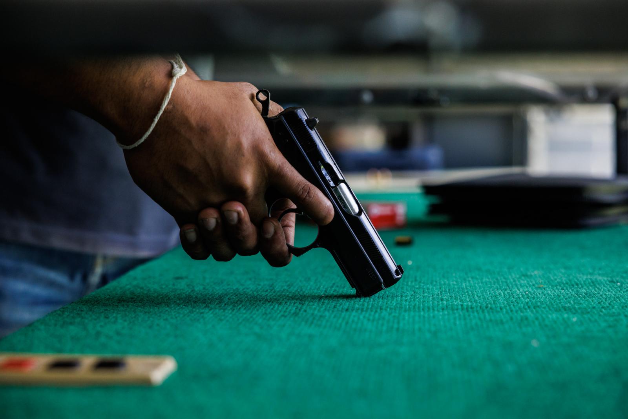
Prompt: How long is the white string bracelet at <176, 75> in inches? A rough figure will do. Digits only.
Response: 3

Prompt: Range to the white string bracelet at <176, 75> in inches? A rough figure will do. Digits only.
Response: 24

